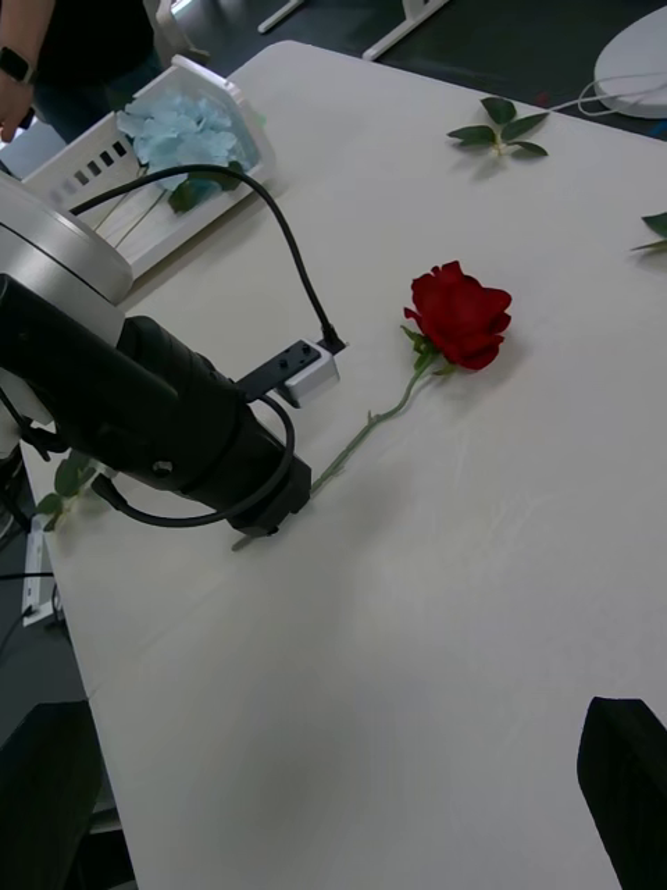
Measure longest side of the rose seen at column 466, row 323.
8.7 cm
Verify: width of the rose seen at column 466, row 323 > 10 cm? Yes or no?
no
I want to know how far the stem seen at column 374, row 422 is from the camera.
47.8 cm
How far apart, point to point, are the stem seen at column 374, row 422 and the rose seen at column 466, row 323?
11.2 cm
